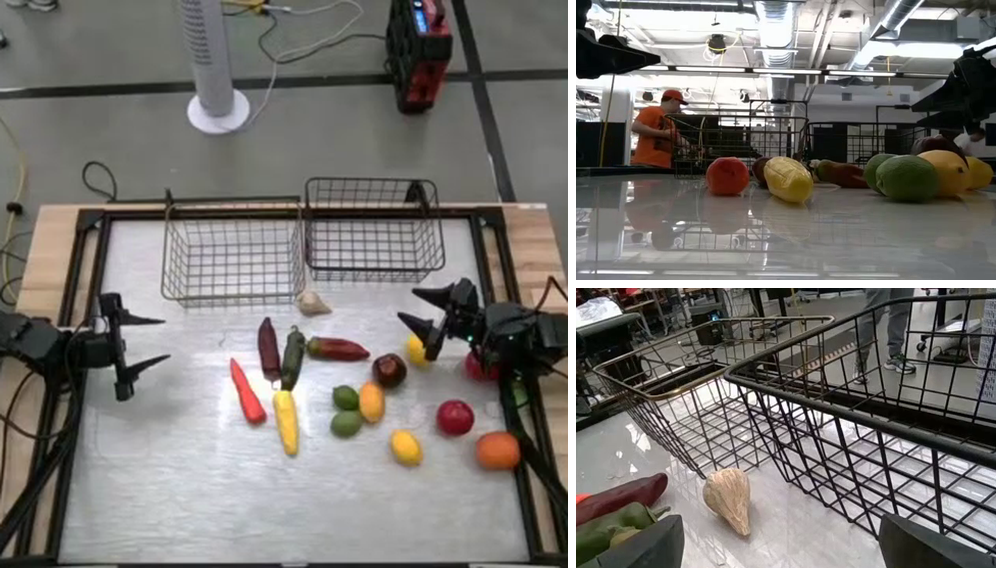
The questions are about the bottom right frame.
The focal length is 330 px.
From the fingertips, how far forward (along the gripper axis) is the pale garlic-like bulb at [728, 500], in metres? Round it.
0.18 m
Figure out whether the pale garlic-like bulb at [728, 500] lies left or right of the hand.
left
